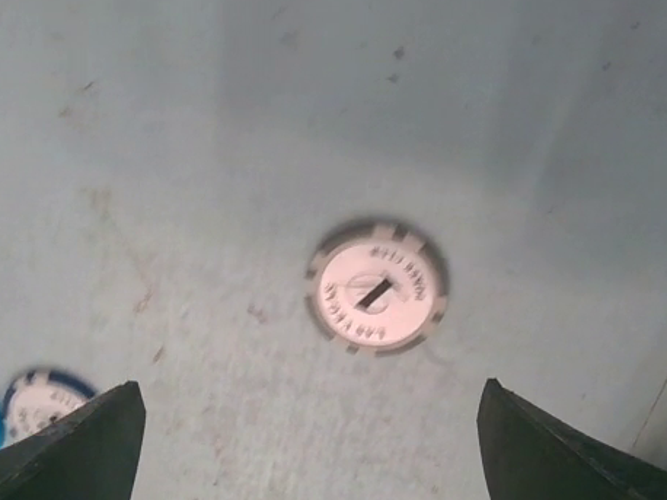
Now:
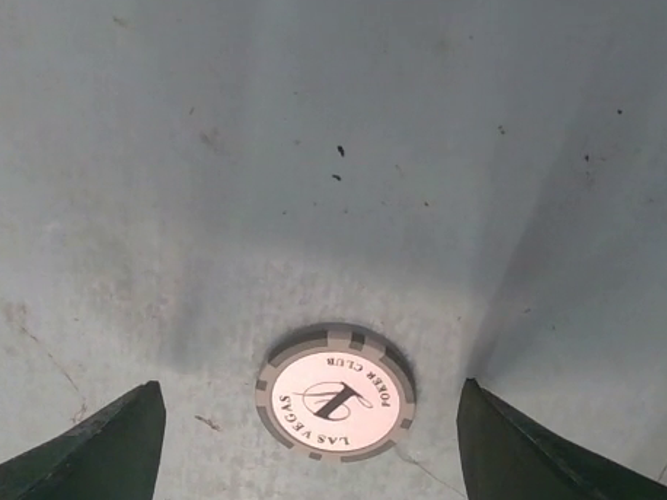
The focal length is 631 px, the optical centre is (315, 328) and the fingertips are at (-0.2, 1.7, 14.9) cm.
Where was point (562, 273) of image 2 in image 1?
[581, 175]
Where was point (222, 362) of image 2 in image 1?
[277, 252]
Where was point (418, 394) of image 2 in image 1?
[450, 289]
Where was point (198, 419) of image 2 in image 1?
[249, 311]
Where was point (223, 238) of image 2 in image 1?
[290, 134]
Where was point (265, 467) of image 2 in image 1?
[305, 362]
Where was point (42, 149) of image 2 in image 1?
[147, 44]
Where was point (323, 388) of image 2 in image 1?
[365, 280]
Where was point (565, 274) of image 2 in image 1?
[583, 176]
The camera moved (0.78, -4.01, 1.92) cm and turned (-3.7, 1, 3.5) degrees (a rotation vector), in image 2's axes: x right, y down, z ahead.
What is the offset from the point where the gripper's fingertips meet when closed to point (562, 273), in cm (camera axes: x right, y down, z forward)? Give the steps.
Match in image 1: (581, 175)
Lens distortion: small
Corrected for the turn = (581, 175) rotated by (3.7, -1, -3.5) degrees = (562, 116)
Shift in y = 116 - 273 = -157 px
Pixels from centre = 116 - 328 = -212 px
Depth = (focal length * move down - pixels from centre * move ahead) / shift = (631 * (-4.01) - (-212) * 1.92) / (-157) = (-2530.31 - (-407.04)) / (-157) = -2123.27 / (-157) = 13.5 cm
Right of the camera = (x - centre x) * depth / focal length = (562 - 315) * 13.5 / 631 = 5.3 cm
Down from the camera = (y - centre y) * depth / focal length = (273 - 328) * 13.5 / 631 = -1.2 cm
From the fingertips = (right, down, depth) - fingertips = (5.3, -1.2, 13.5) - (-0.2, 1.7, 14.9) = (5.5, -2.9, -1.4) cm
Between the fingers? no
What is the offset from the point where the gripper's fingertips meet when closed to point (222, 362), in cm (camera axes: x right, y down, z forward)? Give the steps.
Match in image 1: (277, 252)
Lens distortion: small
Corrected for the turn = (277, 252) rotated by (3.7, -1, -3.5) degrees = (260, 213)
Shift in y = 213 - 362 = -149 px
Pixels from centre = 213 - 328 = -115 px
Depth = (focal length * move down - pixels from centre * move ahead) / shift = (631 * (-4.01) - (-115) * 1.92) / (-149) = (-2530.31 - (-220.8)) / (-149) = -2309.51 / (-149) = 15.5 cm
Right of the camera = (x - centre x) * depth / focal length = (222 - 315) * 15.5 / 631 = -2.3 cm
Down from the camera = (y - centre y) * depth / focal length = (362 - 328) * 15.5 / 631 = 0.8 cm
From the fingertips = (right, down, depth) - fingertips = (-2.3, 0.8, 15.5) - (-0.2, 1.7, 14.9) = (-2.1, -0.9, 0.6) cm
Between the fingers? maybe
